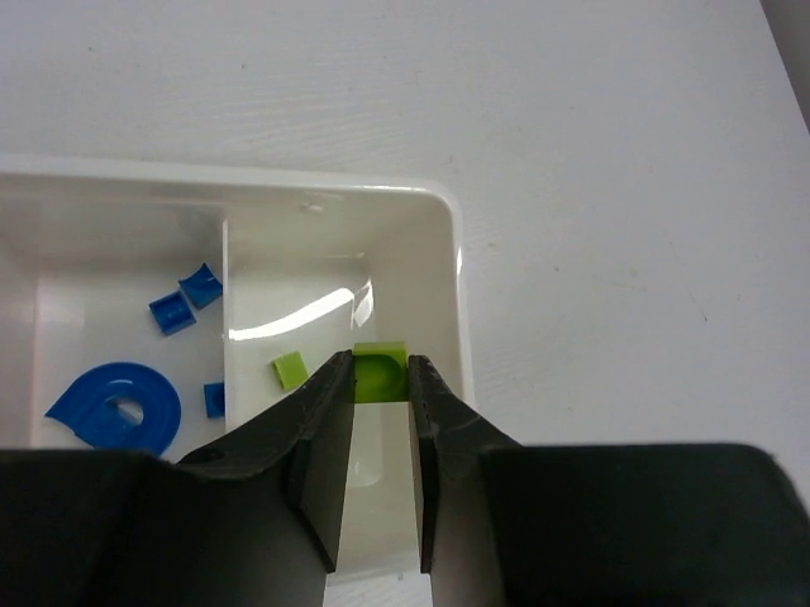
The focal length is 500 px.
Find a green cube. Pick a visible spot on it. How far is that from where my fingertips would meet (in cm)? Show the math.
Where the fingertips would meet: pixel (388, 364), depth ≈ 14.9 cm
Green cube: pixel (381, 363), depth ≈ 14.7 cm
Forward = object depth - fingertip depth = 14.7 - 14.9 = -0.2 cm
Right of the fingertips ≈ -0.2 cm
Down from the fingertips ≈ -0.1 cm
Total distance = sqrt(forward^2 + right^2 + down^2) = sqrt((-0.2)^2 + (-0.2)^2 + (-0.1)^2) = 0.3 cm
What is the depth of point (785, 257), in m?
0.38
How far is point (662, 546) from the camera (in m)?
0.03
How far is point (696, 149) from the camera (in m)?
0.37
